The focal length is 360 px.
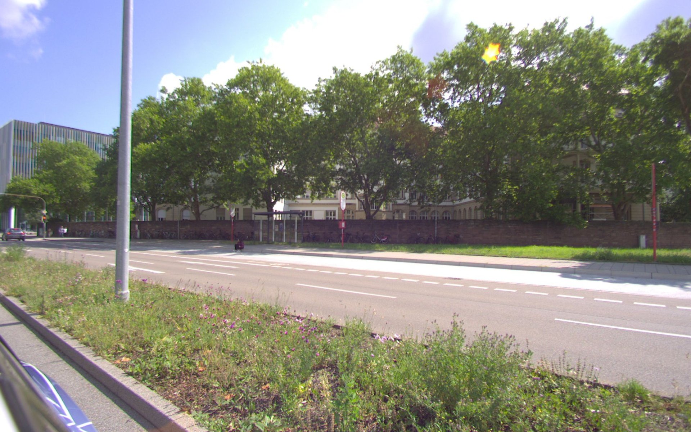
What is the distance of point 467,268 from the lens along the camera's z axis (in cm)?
1402

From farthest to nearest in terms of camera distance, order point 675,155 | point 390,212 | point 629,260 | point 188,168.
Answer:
point 390,212
point 188,168
point 675,155
point 629,260

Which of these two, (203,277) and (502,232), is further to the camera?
(502,232)

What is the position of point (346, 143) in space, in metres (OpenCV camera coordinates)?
(0.55, -6.04, 31.51)

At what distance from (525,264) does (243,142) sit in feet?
84.7

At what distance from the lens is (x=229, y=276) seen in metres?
11.2

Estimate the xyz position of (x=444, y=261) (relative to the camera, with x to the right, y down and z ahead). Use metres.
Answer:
(4.42, 1.93, 15.17)

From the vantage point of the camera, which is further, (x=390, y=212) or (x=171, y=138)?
(x=390, y=212)

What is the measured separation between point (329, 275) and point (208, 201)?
37583 mm

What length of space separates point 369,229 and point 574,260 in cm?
2124

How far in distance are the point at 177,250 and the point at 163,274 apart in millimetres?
18212

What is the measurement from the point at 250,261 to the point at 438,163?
757 inches

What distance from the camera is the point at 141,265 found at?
14811mm

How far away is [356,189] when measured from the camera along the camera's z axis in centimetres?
3491

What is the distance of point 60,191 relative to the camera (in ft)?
188

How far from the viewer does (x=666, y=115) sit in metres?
27.2

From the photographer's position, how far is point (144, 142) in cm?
3659

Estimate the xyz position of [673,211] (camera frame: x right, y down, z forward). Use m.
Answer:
(56.20, -0.49, 60.45)

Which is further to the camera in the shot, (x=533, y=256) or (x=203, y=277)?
(x=533, y=256)

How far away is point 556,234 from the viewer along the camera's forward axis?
1242 inches

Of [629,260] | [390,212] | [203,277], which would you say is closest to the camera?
[203,277]

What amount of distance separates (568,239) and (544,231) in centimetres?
212

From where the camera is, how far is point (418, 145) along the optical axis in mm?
27621
